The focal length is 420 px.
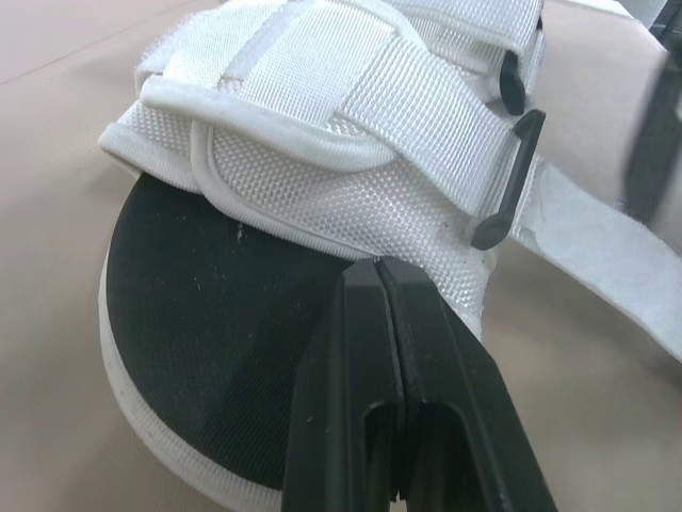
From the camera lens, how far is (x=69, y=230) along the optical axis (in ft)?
0.377

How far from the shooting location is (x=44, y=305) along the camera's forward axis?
10.0 centimetres

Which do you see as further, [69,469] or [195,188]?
[195,188]

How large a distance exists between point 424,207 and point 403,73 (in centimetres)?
3.2

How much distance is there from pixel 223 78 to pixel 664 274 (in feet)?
0.391

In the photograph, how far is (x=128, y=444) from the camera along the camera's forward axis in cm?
8.1

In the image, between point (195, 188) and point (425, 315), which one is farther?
point (195, 188)

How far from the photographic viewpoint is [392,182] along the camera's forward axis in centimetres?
9.8

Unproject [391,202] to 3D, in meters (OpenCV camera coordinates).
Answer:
(0.011, -0.013, 0.098)

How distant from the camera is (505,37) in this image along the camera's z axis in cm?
11.1

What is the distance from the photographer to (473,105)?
10.2 centimetres

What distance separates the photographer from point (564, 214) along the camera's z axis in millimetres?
109

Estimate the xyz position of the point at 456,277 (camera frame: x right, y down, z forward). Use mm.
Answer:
(27, 5, 101)

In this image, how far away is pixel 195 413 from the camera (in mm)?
80

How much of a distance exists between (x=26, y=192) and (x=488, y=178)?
0.437 ft

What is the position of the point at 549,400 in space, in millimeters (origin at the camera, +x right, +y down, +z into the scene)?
(50, 35, 101)

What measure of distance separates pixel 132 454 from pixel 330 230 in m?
0.062

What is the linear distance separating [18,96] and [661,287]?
227mm

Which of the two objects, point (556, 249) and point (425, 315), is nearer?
point (425, 315)

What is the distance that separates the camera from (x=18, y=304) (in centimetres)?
10.0
